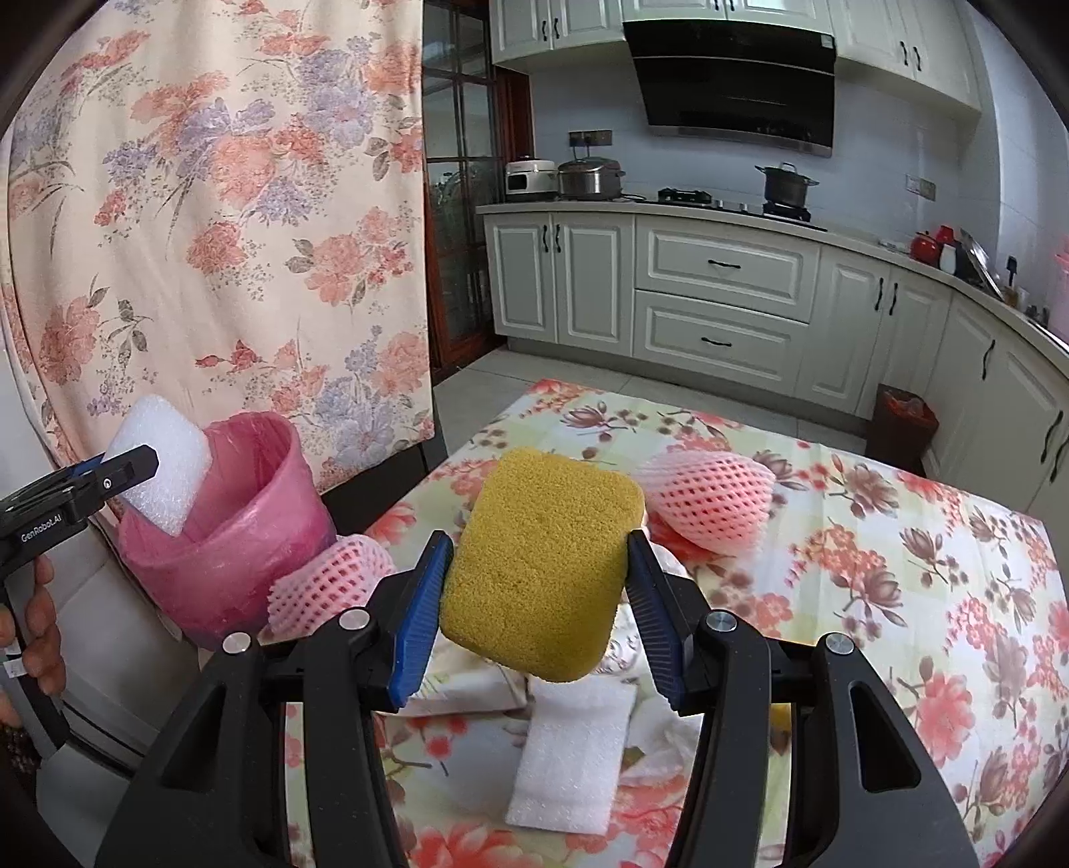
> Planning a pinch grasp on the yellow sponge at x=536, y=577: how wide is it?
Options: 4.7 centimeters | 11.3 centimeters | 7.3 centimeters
4.7 centimeters
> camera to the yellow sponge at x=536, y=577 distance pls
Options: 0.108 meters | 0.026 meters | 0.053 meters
0.108 meters
